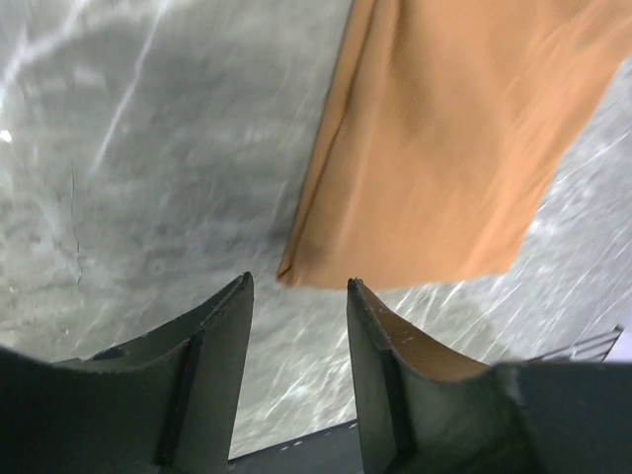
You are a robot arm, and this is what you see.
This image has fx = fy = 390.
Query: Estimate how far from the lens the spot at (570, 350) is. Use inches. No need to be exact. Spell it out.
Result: Twenty-one inches
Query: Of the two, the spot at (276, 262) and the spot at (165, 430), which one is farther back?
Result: The spot at (276, 262)
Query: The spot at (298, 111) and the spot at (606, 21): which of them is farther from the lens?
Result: The spot at (606, 21)
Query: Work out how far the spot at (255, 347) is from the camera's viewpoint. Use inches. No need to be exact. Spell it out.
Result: Eight inches
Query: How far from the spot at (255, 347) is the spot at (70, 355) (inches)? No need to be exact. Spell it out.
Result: Three inches
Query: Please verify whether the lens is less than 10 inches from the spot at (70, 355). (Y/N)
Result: Y
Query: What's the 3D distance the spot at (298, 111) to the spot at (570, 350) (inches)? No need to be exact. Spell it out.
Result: Twenty-two inches
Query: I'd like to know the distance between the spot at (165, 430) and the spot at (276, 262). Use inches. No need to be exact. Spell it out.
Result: Five inches
